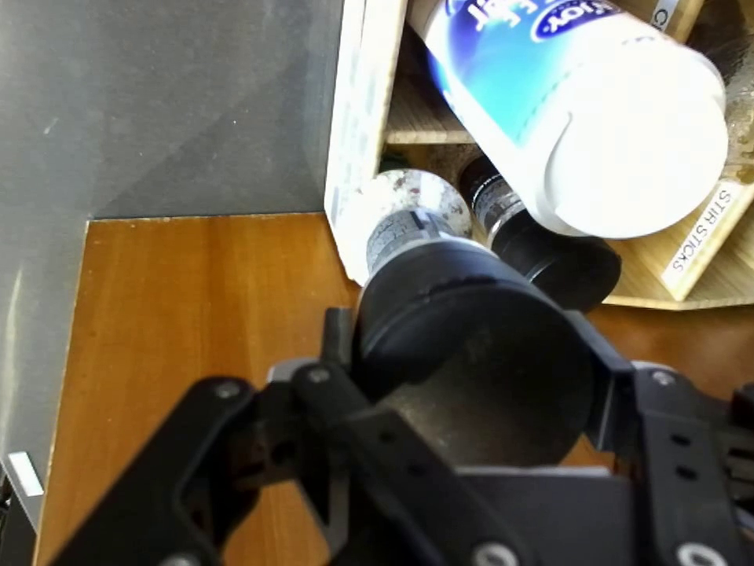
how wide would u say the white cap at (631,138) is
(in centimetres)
6.5
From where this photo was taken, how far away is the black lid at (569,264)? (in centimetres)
29.9
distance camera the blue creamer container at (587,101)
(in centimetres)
19.4
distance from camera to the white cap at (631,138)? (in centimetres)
19.7
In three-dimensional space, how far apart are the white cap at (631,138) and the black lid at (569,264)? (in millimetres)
111
